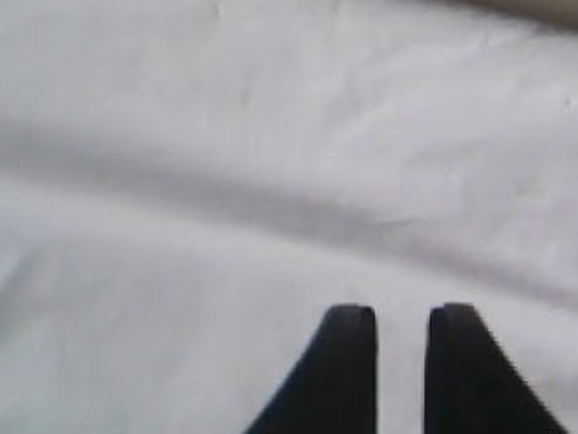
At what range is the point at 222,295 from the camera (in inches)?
10.98

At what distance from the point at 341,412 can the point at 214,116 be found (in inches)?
7.76

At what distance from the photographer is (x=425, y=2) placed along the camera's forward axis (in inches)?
10.92

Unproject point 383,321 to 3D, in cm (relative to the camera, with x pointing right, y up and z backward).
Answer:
(2.9, -3.1, -27.5)

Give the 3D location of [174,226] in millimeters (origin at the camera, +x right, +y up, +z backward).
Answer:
(-34, -2, -280)

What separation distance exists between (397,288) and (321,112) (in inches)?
2.30

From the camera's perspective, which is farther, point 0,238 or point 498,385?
point 0,238

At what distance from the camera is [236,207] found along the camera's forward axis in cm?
27.8

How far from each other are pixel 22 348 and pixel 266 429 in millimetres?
209

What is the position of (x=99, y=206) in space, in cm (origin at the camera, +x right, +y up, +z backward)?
(-5.6, 0.4, -28.1)

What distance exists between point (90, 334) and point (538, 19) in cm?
16.8

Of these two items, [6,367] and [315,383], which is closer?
[315,383]

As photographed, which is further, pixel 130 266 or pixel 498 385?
pixel 130 266

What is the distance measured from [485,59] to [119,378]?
146 millimetres

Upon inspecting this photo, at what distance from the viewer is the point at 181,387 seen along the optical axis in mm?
279

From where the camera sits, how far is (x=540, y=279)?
272 mm

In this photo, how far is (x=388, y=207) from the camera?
10.83 inches

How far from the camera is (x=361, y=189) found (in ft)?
0.904

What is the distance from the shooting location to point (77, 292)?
0.925ft

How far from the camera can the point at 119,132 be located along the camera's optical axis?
281mm

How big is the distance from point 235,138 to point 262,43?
0.031 meters
